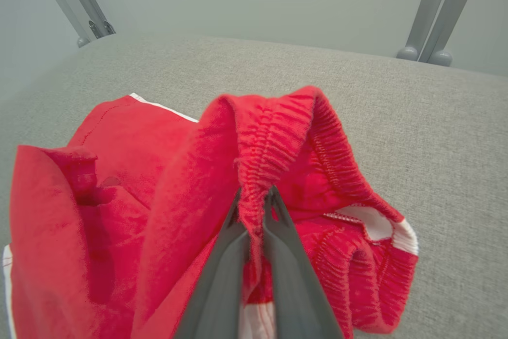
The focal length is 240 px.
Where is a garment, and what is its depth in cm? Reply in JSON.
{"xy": [122, 197], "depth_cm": 17.9}
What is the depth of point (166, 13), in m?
0.71
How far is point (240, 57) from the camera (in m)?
0.32
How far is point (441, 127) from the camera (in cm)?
20.3
